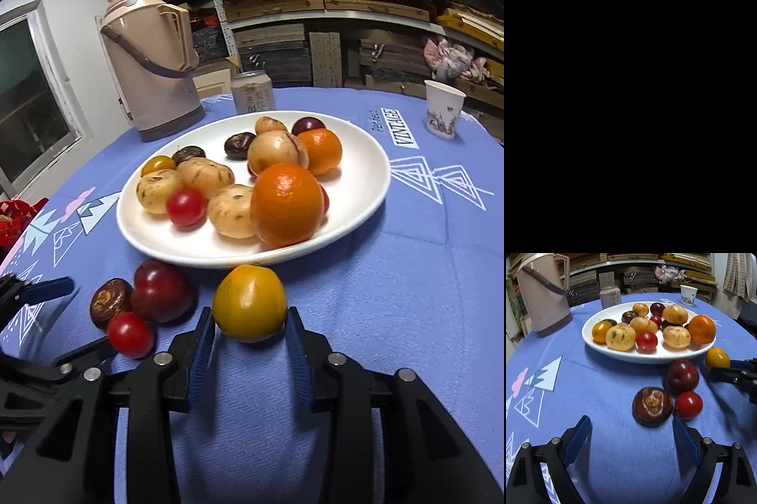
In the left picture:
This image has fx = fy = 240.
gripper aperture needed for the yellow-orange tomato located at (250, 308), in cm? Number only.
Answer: 3.6
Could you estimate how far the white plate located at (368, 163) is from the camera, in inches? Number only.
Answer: 7.3
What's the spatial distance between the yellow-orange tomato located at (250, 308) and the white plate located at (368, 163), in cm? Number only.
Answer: 17.3
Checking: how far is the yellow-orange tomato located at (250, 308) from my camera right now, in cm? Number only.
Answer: 10.3
